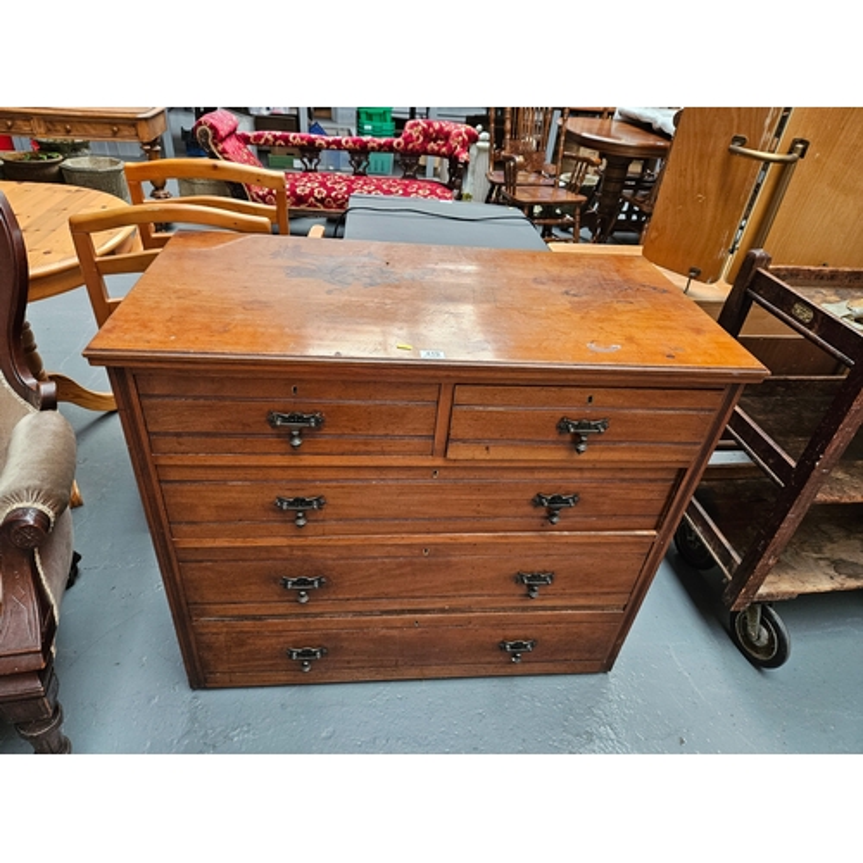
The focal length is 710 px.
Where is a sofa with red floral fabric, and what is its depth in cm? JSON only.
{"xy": [356, 147], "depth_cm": 403.7}
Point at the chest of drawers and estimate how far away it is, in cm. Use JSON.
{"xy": [408, 451], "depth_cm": 132.4}
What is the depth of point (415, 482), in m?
1.38
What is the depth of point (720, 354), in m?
1.31
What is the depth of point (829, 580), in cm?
182.3
